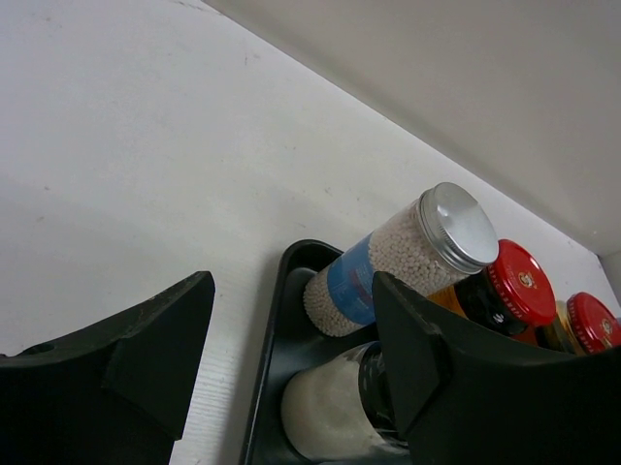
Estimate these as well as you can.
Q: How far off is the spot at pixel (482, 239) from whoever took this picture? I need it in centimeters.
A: 22.9 cm.
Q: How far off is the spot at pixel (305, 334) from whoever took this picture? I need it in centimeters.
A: 30.9 cm.
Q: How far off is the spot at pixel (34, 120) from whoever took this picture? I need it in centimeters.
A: 27.5 cm.
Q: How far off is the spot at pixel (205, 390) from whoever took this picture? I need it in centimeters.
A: 24.7 cm.
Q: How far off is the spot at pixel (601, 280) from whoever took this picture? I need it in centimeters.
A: 72.3 cm.
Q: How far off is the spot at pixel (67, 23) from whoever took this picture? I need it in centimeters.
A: 33.6 cm.
